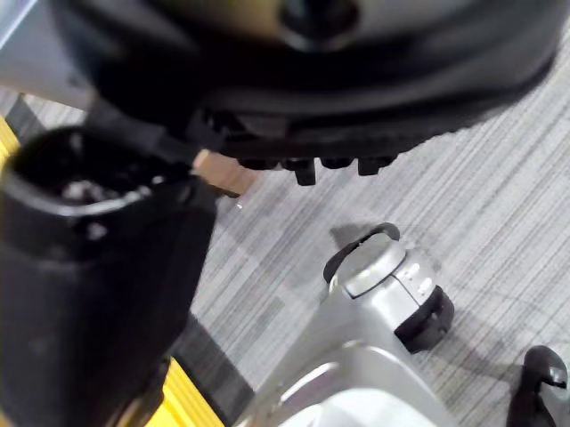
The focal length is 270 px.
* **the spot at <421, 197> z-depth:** 0.599 meters
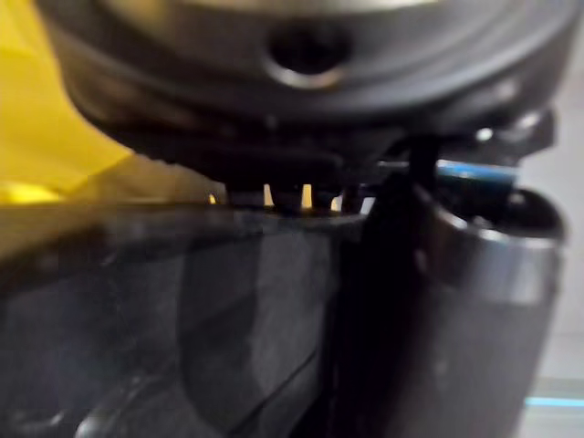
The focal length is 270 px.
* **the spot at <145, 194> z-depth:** 0.078 meters
